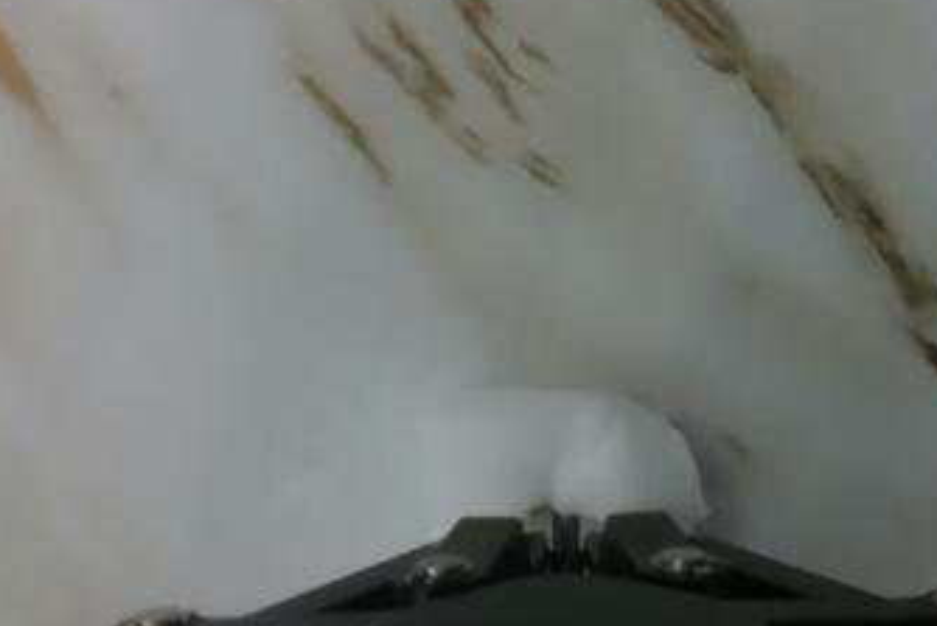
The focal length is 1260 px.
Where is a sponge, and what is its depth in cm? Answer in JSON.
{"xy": [576, 450], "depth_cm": 24.4}
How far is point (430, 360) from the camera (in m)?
0.264
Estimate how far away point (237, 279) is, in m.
0.263
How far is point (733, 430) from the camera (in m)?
0.266
